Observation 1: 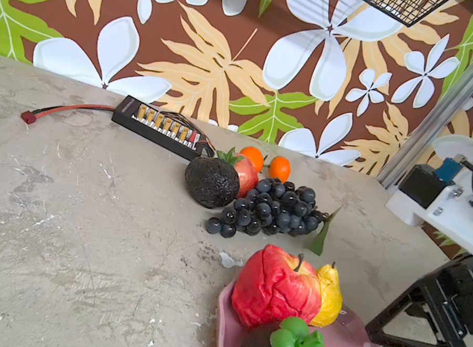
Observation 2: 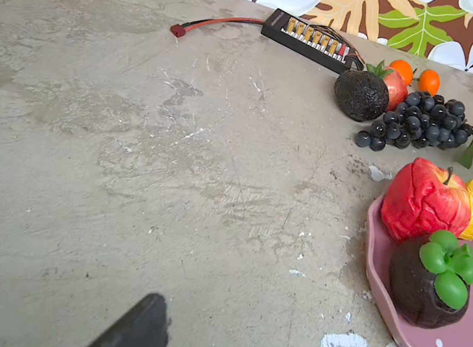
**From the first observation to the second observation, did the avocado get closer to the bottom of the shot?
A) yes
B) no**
B

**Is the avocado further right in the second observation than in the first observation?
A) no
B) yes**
B

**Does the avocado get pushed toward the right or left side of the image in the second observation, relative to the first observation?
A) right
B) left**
A

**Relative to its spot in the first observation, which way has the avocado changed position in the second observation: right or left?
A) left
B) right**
B

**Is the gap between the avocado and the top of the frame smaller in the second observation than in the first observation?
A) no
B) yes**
B

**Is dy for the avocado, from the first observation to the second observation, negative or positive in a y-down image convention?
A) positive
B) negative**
B

